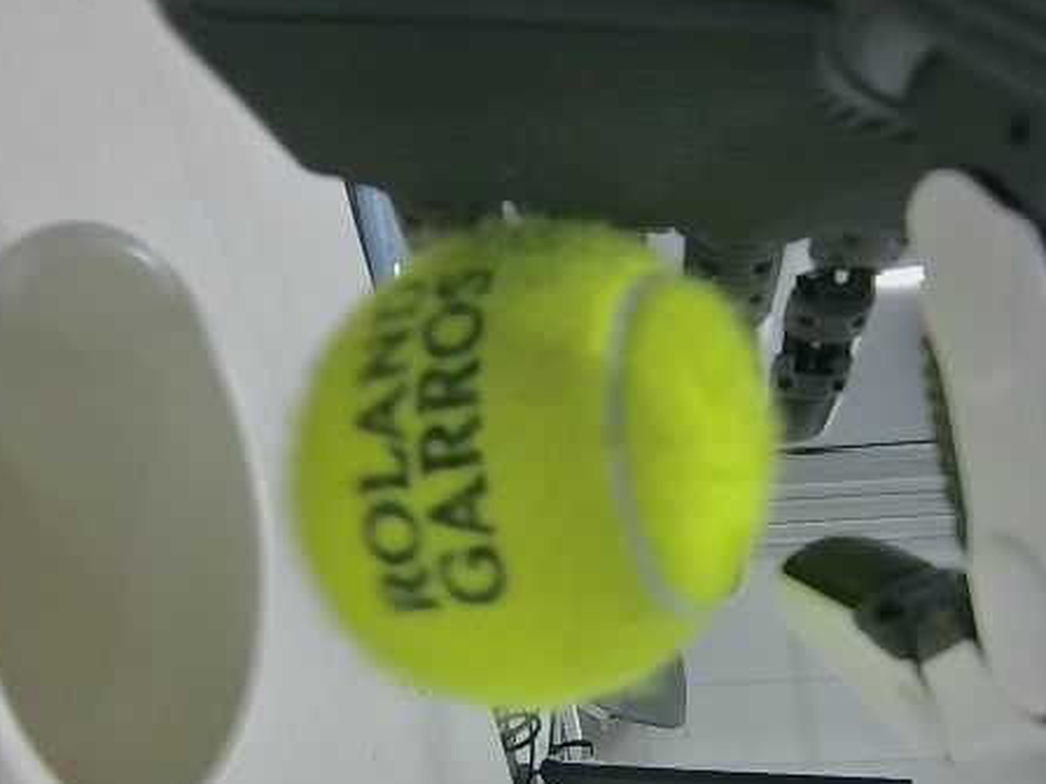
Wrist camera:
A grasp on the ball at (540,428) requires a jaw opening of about 50 millimetres.
